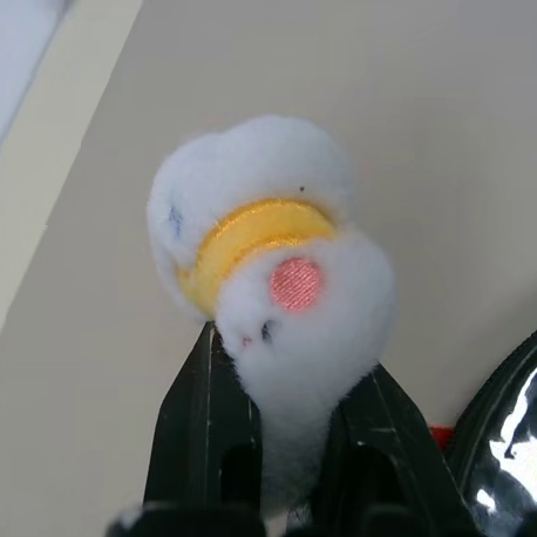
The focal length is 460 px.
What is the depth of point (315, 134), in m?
0.080
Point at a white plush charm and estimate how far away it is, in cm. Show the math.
Position in the image: (260, 249)
Endpoints: (220, 332), (389, 264)
Size in the image = √((389 - 220)² + (332 - 264)²) = 182 px
Physical size ≈ 2.7 cm
Depth = focal length × physical size / size in the image = 460 × 2.7 / 182 = 6.8 cm
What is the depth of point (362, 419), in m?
0.063
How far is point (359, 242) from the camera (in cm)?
7.1
